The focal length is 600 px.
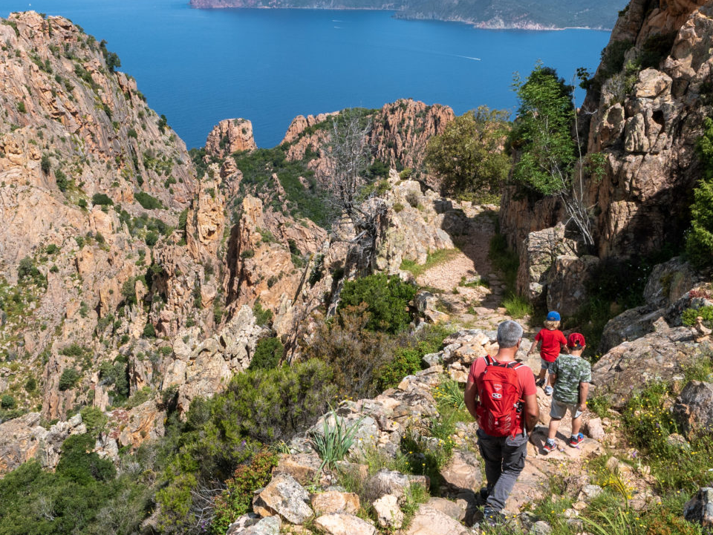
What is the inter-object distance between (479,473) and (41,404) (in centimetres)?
4013

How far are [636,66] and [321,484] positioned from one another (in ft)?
55.3

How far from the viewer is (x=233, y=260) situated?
39.7 metres

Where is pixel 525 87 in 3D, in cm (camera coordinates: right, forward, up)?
(594, 2107, 637)

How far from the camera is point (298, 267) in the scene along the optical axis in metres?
38.3

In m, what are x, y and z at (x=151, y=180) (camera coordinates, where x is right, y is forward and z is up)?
(-24.80, 70.94, 10.55)

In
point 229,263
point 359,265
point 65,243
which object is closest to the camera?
point 359,265

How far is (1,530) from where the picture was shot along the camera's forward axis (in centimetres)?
2342

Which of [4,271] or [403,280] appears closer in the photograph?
[403,280]

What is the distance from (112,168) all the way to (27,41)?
1696 cm

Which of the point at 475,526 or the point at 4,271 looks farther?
the point at 4,271

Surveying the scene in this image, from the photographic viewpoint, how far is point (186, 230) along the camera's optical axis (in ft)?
145

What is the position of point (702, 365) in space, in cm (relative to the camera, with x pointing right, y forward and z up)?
(539, 966, -151)

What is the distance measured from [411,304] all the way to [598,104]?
30.8 ft

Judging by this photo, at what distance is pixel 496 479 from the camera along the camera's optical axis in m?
7.30

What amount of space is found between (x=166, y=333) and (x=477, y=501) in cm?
3754

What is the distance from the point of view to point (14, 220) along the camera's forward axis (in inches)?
1839

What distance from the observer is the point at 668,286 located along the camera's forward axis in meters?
14.4

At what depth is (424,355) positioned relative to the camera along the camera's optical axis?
584 inches

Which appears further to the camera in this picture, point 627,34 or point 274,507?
point 627,34

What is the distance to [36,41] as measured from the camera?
6420 cm

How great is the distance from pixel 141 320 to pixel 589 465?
4111cm

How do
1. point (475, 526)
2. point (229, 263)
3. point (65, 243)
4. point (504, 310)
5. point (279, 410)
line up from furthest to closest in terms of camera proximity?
1. point (65, 243)
2. point (229, 263)
3. point (504, 310)
4. point (279, 410)
5. point (475, 526)
